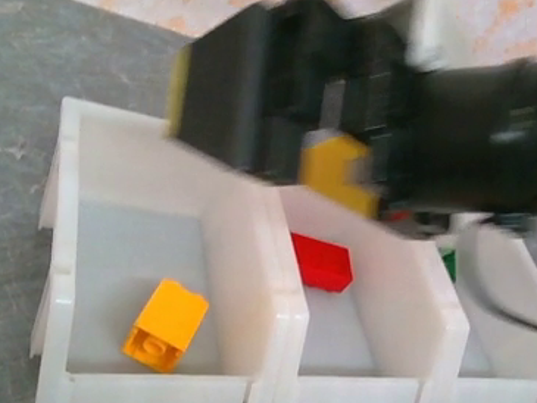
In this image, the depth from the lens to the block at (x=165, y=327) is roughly 32.3 cm.
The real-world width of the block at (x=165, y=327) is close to 3.1 cm.
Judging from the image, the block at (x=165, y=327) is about 4.8 cm long.
